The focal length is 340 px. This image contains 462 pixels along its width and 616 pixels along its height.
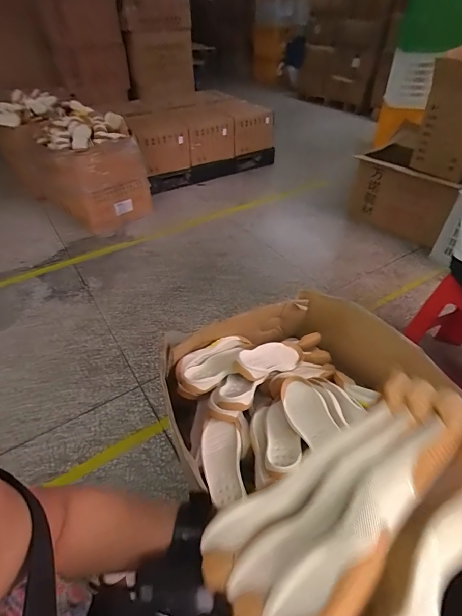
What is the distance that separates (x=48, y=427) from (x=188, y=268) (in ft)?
3.417

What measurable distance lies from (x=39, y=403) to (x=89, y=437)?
260 millimetres

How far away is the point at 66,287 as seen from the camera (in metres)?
1.773

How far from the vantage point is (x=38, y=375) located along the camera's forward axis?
1.372m

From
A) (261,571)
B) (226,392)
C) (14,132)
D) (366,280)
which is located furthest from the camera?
(14,132)

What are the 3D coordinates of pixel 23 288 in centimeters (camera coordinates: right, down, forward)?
(-107.2, -10.1, 176.0)

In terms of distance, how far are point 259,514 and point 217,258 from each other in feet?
5.698

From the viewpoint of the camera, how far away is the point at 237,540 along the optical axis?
240mm

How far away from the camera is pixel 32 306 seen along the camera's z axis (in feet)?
5.536

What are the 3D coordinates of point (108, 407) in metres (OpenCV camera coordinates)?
(-0.449, 0.365, 1.248)

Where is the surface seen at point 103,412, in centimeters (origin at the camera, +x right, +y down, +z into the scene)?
(-46.2, 37.7, 123.4)

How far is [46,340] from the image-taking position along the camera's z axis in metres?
1.499

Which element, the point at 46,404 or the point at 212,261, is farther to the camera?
the point at 212,261

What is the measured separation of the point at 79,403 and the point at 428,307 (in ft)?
4.200

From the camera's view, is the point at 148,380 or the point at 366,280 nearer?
the point at 148,380

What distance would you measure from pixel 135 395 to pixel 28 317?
0.677 meters

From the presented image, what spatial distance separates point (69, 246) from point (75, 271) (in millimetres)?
221

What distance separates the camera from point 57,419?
3.983 ft

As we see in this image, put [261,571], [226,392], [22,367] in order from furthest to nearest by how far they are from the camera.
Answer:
[22,367]
[226,392]
[261,571]

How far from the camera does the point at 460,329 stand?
1.381m

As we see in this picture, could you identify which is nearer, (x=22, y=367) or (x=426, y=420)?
(x=426, y=420)

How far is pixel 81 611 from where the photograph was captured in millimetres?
305

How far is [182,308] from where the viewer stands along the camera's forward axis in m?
1.699
